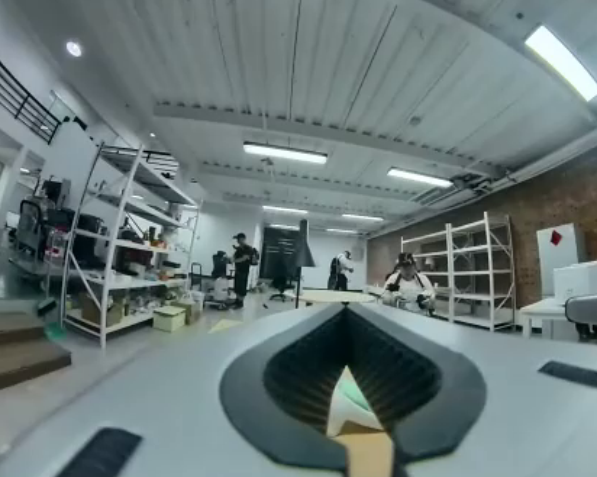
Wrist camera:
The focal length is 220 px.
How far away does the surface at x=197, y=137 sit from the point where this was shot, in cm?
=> Maybe 355.0 cm.
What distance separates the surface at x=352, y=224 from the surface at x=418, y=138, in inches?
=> Approximately 128.9 in.
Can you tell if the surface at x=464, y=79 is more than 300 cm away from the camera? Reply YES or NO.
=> NO
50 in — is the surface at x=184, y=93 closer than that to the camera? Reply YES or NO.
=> NO
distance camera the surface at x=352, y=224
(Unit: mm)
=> Around 5724 mm.
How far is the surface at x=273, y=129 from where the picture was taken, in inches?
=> Maybe 107.3 in.
